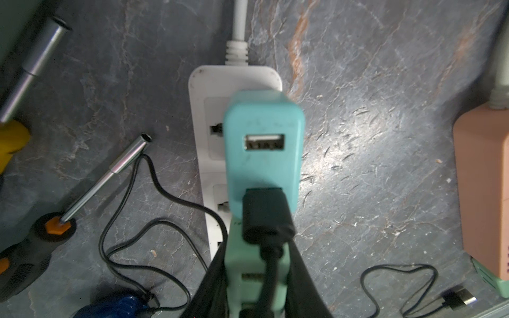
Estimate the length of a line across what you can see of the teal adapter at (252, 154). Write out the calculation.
Physical size ~ 2.9 cm
Endpoints: (225, 155), (301, 153)
Size in the image = sqrt((301 - 225)**2 + (155 - 153)**2) = 76 px
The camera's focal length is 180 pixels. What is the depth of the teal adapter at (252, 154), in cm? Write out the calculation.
Distance from the camera = focal length * physical size / size in the image = 180 * 2.9 / 76 = 6.9 cm
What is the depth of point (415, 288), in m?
0.21
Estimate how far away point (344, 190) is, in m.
0.15
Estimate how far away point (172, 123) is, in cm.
12.5
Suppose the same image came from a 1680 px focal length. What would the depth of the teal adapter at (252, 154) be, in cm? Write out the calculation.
Distance from the camera = focal length * physical size / size in the image = 1680 * 2.9 / 76 = 64.1 cm
